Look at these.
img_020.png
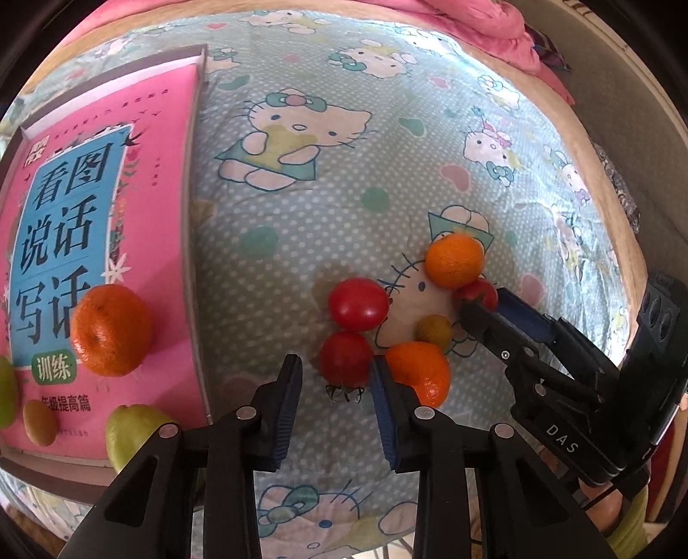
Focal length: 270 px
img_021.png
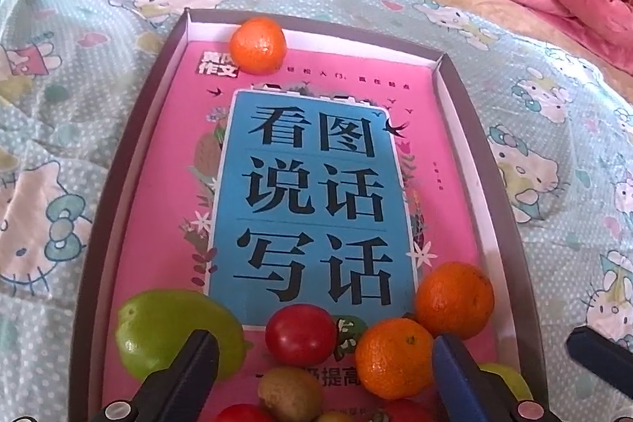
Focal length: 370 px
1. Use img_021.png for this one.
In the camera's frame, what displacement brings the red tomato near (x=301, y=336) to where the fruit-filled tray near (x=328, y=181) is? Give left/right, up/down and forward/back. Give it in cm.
right 1.1, up 7.6, forward 6.6
